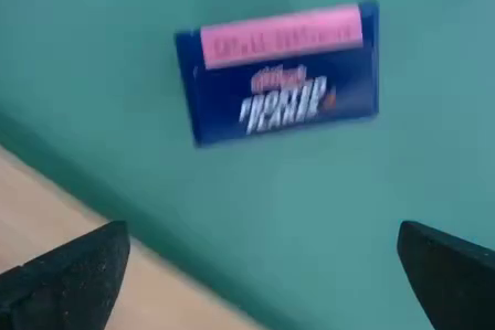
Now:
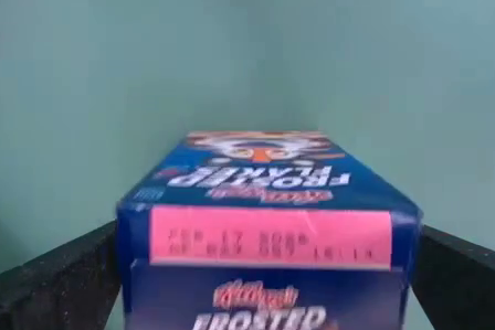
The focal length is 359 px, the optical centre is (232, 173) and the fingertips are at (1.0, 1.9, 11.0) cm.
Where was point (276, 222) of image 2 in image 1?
[284, 23]
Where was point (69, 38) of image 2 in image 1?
out of view
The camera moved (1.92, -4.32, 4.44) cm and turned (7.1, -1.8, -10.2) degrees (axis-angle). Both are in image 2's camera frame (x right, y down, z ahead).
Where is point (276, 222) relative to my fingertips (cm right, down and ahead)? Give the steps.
Match in image 1: (284, 23)
Lens distortion: small
With the camera's turn undone = (284, 23) rotated by (-7.1, 1.8, 10.2) degrees = (314, 84)
Parallax in y = 84 - 222 = -138 px
Pixels from centre = 84 - 173 = -89 px
Depth = (focal length × move down - pixels from centre × move ahead) / parallax = (359 × (-4.32) - (-89) × 4.44) / (-138) = (-1550.88 - (-395.16)) / (-138) = -1155.72 / (-138) = 8.4 cm
Right of the camera = (x - centre x) × depth / focal length = (276 - 232) × 8.4 / 359 = 1.0 cm
Down from the camera = (y - centre y) × depth / focal length = (222 - 173) × 8.4 / 359 = 1.1 cm
Offset = (right, down, depth) - fingertips = (1.0, 1.1, 8.4) - (1.0, 1.9, 11.0) = (0.0, -0.8, -2.6) cm
Between the fingers? maybe
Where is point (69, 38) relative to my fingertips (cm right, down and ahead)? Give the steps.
Match in image 1: out of view, so can't triangulate
Depth by eye ≈ 19.6 cm
Right of the camera ≈ -9.0 cm
Down from the camera ≈ -7.5 cm
Offset = (right, down, depth) - fingertips = (-9.0, -7.5, 19.6) - (1.0, 1.9, 11.0) = (-10.0, -9.4, 8.6) cm
Between the fingers? no
